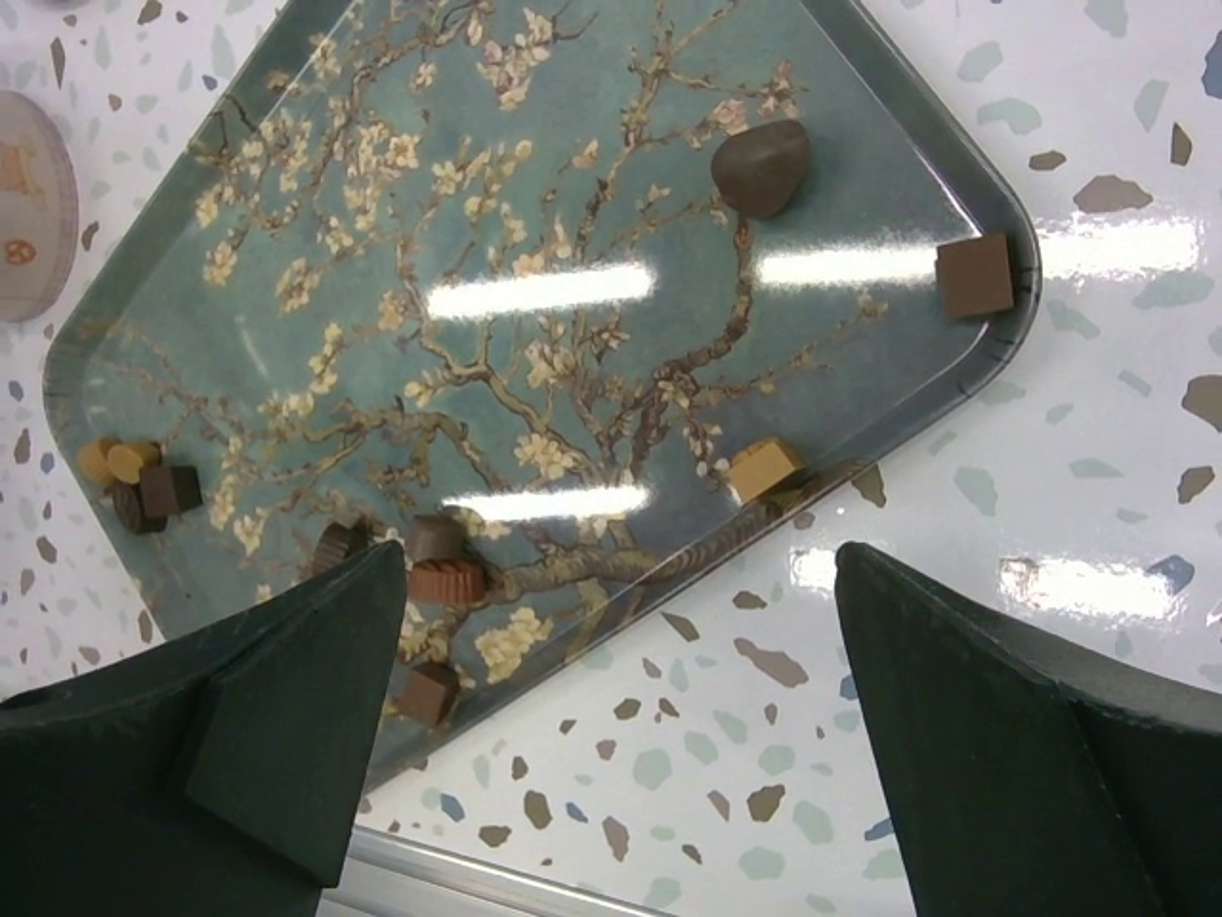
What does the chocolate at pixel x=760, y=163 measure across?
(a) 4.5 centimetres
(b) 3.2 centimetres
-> b
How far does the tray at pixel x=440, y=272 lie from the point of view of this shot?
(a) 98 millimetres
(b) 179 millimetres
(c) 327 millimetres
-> c
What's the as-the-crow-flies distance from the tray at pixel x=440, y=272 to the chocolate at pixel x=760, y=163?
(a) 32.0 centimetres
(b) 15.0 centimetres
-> b
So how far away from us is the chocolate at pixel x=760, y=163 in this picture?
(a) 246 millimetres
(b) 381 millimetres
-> a
